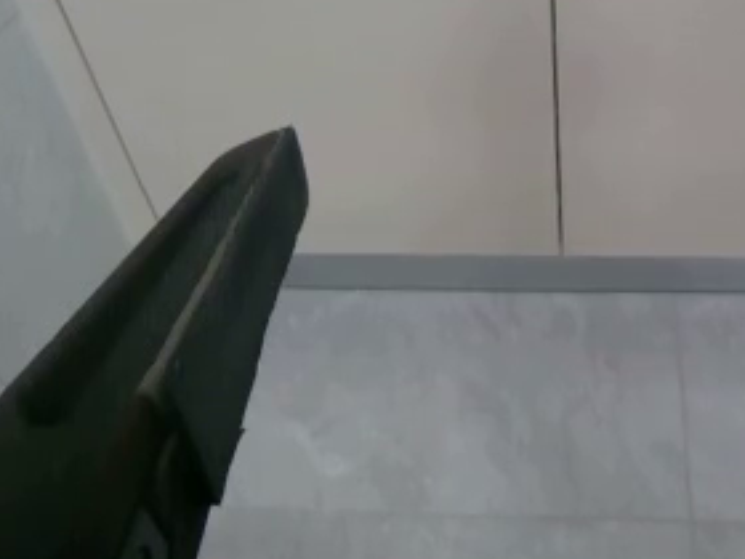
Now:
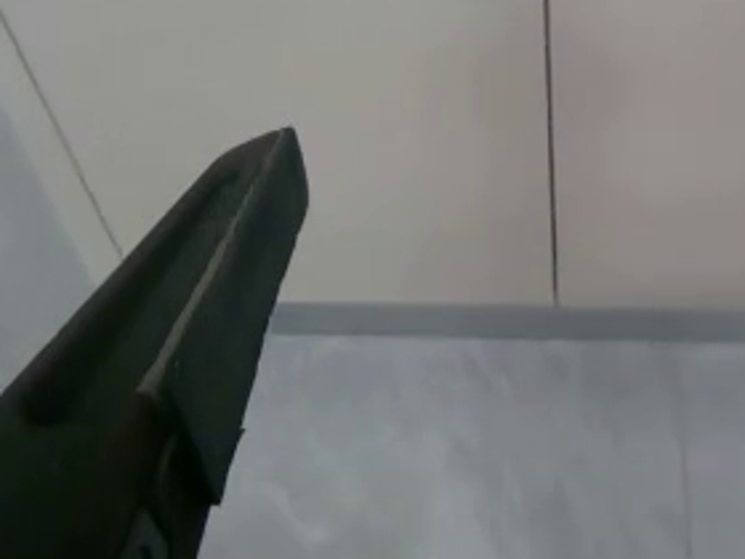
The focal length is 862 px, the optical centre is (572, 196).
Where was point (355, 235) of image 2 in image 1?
[373, 186]
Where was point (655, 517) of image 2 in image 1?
[656, 452]
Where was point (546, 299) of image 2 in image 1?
[552, 249]
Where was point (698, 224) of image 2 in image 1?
[695, 174]
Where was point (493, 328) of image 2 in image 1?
[502, 282]
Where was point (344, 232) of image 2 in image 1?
[363, 183]
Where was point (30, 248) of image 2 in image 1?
[71, 196]
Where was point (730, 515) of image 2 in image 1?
[726, 449]
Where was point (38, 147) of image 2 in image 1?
[78, 101]
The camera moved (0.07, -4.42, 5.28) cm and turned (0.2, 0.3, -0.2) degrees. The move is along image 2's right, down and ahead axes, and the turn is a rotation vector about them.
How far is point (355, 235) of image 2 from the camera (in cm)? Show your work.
Match in image 1: (373, 186)
Lens distortion: small
Corrected for the turn = (373, 186) rotated by (-0.2, -0.3, 0.2) degrees = (368, 188)
Disparity in y = 188 − 235 = -47 px
Pixels from centre = 188 − 196 = -8 px
Depth = (focal length × move down − pixels from centre × move ahead) ÷ disparity = (862 × (-4.42) − (-8) × 5.28) ÷ (-47) = (-3810.04 − (-42.24)) ÷ (-47) = -3767.8 ÷ (-47) = 80.2 cm
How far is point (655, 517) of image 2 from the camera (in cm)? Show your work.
Match in image 1: (656, 452)
Lens distortion: small
Corrected for the turn = (656, 452) rotated by (-0.2, -0.3, 0.2) degrees = (651, 455)
Disparity in y = 455 − 517 = -62 px
Pixels from centre = 455 − 196 = 259 px
Depth = (focal length × move down − pixels from centre × move ahead) ÷ disparity = (862 × (-4.42) − 259 × 5.28) ÷ (-62) = (-3810.04 − 1367.52) ÷ (-62) = -5177.56 ÷ (-62) = 83.5 cm
